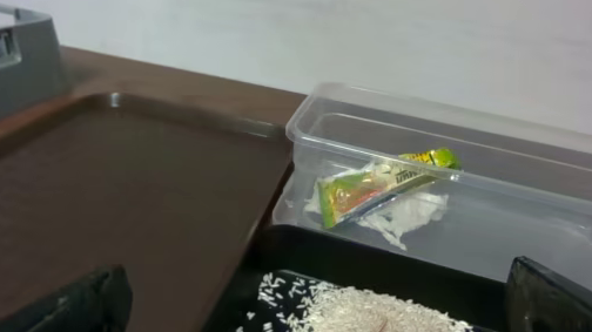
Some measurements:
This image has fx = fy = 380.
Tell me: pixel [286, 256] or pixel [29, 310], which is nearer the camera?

pixel [29, 310]

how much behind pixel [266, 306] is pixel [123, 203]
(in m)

0.082

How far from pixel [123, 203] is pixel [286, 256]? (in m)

0.164

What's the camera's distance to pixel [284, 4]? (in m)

0.558

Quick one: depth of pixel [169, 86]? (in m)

0.599

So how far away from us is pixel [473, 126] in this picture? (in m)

0.380

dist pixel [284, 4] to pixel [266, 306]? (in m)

0.443

